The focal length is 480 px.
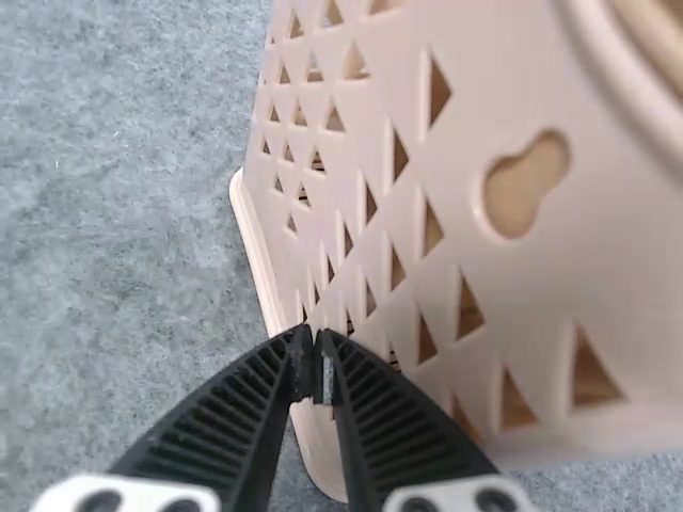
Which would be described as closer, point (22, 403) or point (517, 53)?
point (517, 53)

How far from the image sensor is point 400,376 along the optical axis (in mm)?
106

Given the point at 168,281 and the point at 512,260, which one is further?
the point at 168,281

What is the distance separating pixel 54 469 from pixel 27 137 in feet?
0.424

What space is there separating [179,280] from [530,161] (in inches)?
5.82

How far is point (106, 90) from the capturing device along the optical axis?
0.215 meters

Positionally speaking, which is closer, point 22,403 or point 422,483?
point 422,483

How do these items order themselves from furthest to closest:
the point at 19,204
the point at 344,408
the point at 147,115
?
the point at 147,115, the point at 19,204, the point at 344,408

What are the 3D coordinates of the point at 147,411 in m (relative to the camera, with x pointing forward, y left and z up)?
(0.160, 0.068, -0.051)

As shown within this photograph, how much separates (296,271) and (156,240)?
0.205 ft

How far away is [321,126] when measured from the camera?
0.127 m

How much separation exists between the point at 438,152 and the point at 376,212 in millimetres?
26

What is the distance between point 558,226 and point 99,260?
0.166 m

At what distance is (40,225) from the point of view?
17.9 centimetres

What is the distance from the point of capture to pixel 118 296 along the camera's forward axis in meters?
0.175

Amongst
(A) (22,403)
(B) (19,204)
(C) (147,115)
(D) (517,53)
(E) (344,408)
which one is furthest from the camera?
(C) (147,115)

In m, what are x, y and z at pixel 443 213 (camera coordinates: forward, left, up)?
(0.088, -0.017, 0.008)

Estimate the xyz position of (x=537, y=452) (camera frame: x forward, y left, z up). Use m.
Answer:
(0.080, -0.031, -0.032)

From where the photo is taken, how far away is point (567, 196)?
2.57 inches

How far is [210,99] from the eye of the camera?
9.00 inches

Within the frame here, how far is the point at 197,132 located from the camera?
0.218 meters

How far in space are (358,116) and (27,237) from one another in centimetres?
13.9

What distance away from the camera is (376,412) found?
95 millimetres
